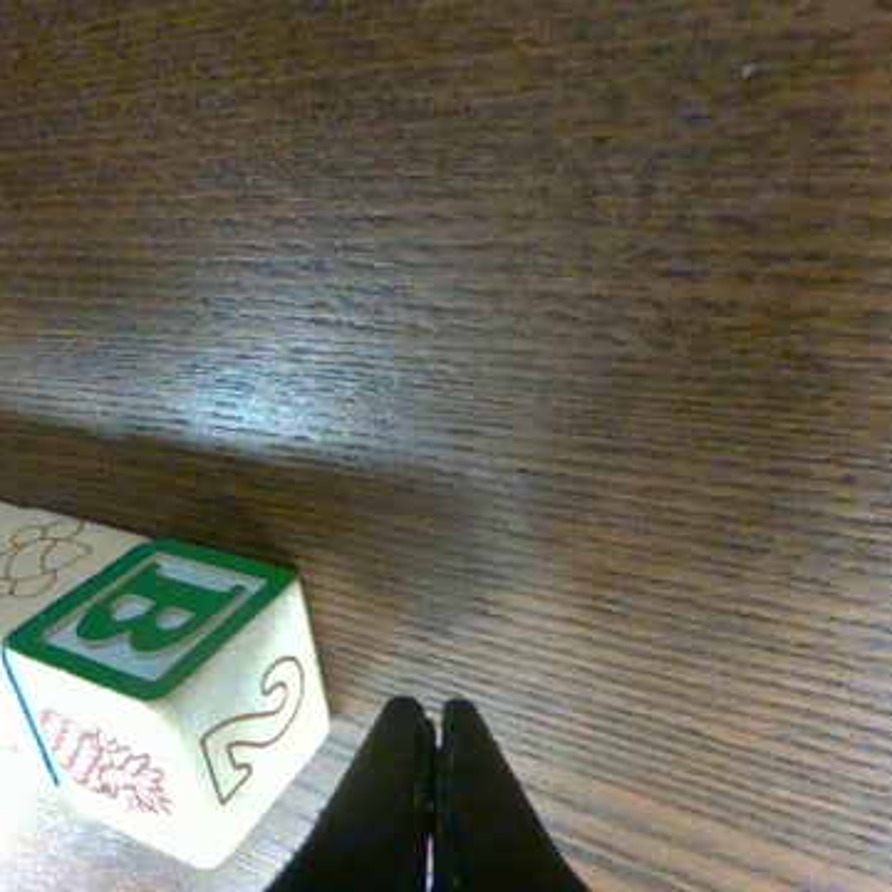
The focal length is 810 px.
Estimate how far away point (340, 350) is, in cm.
9.7
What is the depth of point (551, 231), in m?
0.078
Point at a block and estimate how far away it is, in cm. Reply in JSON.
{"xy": [167, 677], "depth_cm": 10.0}
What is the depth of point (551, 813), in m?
0.114
